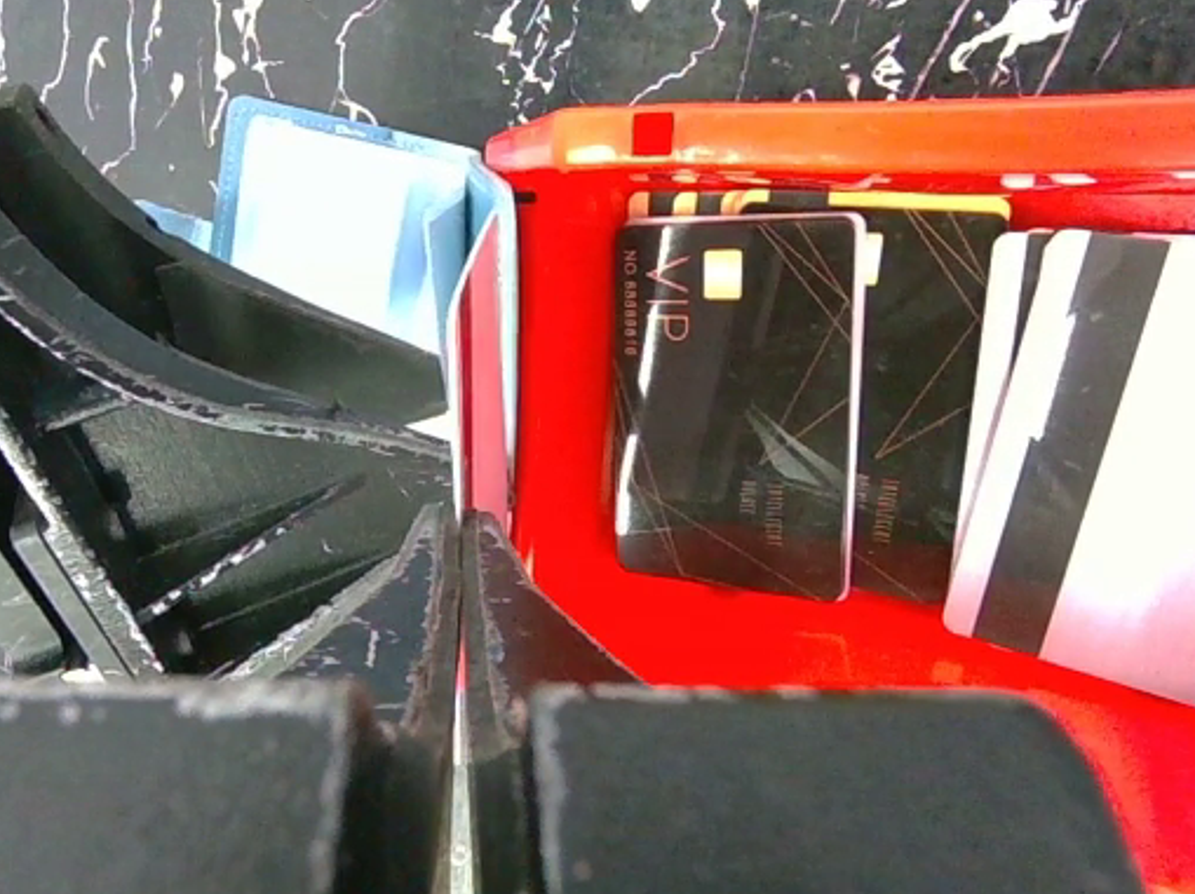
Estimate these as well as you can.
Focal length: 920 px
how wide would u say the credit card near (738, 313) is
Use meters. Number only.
0.054
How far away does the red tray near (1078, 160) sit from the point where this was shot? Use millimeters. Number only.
129
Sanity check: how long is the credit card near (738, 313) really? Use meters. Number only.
0.085
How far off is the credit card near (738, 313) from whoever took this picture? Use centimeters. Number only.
20.6
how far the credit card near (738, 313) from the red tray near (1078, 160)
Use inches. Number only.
3.2
